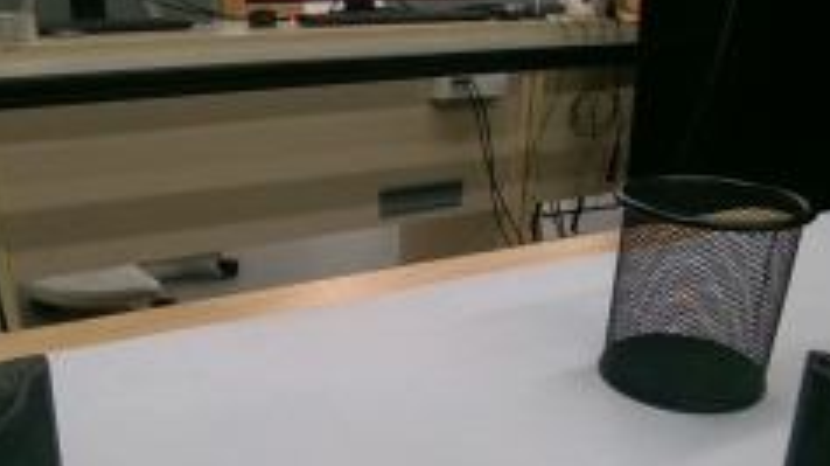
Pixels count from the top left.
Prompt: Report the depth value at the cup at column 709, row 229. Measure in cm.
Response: approx. 33.5 centimeters

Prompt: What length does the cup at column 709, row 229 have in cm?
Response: approx. 12.5 centimeters

